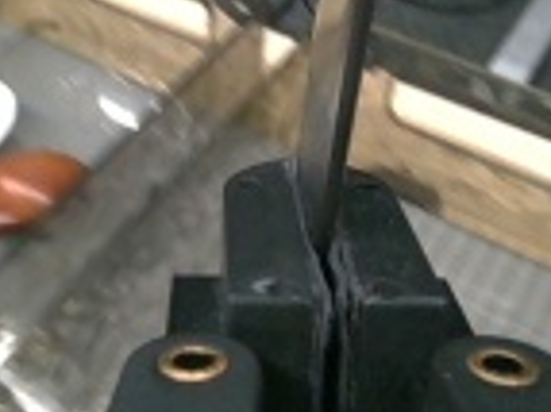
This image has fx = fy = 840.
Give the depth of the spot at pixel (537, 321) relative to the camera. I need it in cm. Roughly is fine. 35 centimeters
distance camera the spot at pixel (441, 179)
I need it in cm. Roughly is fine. 38 centimeters
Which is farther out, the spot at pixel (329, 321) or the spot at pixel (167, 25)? the spot at pixel (167, 25)
